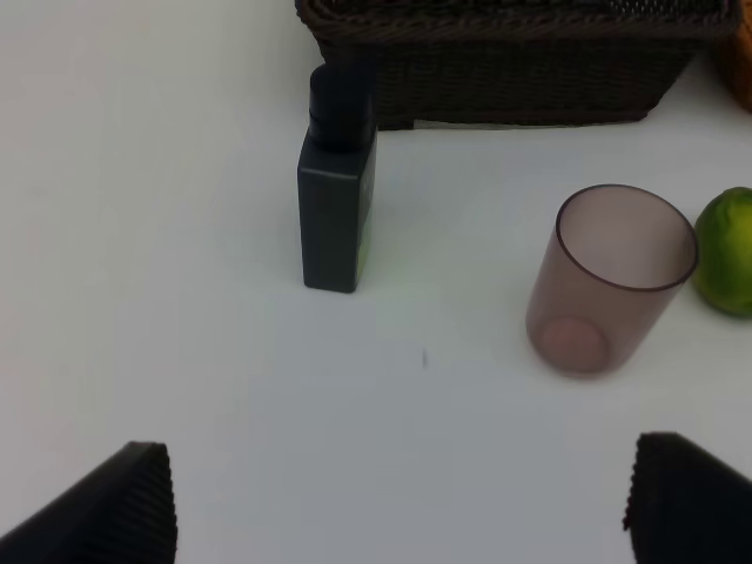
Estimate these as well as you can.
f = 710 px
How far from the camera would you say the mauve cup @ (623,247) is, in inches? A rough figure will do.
The mauve cup @ (623,247) has a depth from the camera of 16 in.
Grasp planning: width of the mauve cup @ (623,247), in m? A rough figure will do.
The width of the mauve cup @ (623,247) is 0.07 m.
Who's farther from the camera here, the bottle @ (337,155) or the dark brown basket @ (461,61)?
In this photo, of the bottle @ (337,155) and the dark brown basket @ (461,61), the more distant one is the dark brown basket.
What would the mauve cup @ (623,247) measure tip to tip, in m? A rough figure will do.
Taking its longest dimension, the mauve cup @ (623,247) measures about 0.11 m.
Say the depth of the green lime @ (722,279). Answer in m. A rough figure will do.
Seen from the camera, the green lime @ (722,279) lies at a depth of 0.43 m.
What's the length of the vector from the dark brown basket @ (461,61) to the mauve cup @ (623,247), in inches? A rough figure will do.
In the real scene, the dark brown basket @ (461,61) and the mauve cup @ (623,247) are separated by 7 in, point to point.
